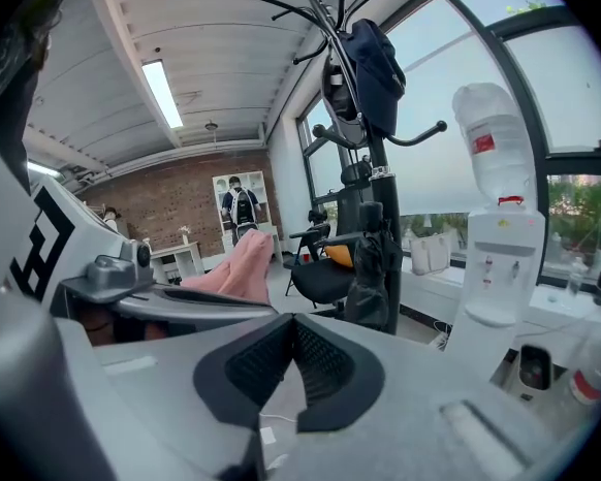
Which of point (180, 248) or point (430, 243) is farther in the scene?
point (180, 248)

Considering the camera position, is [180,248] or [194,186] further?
[194,186]

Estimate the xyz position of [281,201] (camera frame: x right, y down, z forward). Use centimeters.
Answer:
(-39.0, -79.4, 310.9)

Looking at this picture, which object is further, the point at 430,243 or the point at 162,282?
the point at 162,282

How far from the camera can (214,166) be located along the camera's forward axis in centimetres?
276.0

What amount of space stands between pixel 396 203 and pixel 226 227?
10.081 feet

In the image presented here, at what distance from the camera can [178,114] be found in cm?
129.9

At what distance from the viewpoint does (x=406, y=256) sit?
1.268 m

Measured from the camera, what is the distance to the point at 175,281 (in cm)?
248.9

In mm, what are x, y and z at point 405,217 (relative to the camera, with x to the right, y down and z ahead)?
(976, -212, 1289)

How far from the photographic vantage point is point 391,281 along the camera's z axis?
0.956 ft

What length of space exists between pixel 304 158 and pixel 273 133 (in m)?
0.987

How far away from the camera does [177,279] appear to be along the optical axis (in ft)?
8.259

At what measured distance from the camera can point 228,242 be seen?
103.25 inches

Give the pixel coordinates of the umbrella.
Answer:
(368, 277)

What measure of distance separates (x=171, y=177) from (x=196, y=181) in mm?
547

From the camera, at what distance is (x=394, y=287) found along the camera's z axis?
29.4 centimetres

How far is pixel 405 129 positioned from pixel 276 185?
8.567 feet
